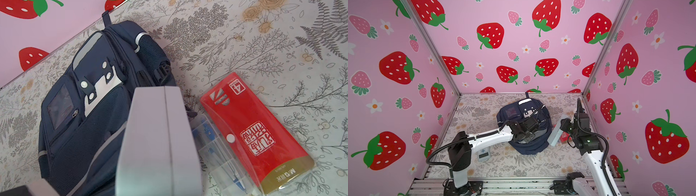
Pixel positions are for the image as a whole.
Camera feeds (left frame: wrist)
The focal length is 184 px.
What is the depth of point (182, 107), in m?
0.09
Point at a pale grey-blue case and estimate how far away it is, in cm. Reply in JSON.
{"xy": [154, 150], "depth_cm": 6.8}
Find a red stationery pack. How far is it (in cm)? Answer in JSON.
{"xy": [256, 132], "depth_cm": 27.8}
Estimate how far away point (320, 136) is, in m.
0.25
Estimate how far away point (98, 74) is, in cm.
39.3
